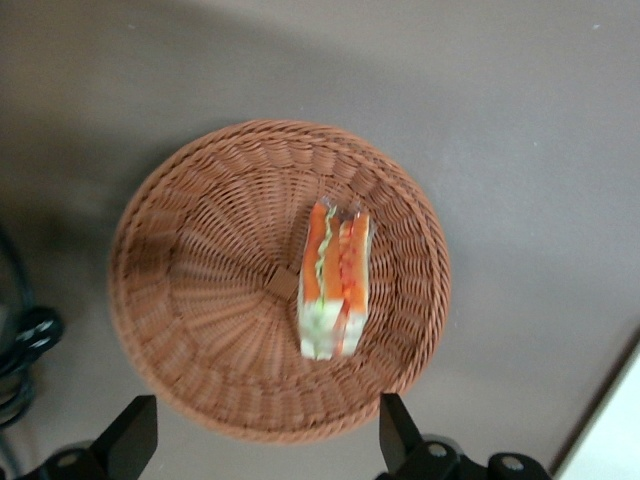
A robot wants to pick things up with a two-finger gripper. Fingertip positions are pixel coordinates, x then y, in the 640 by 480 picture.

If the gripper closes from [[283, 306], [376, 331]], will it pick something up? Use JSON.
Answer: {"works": true}

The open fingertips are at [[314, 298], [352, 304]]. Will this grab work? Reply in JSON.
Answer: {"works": false, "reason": "too_narrow"}

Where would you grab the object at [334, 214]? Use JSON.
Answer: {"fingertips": [[286, 295], [379, 307]]}

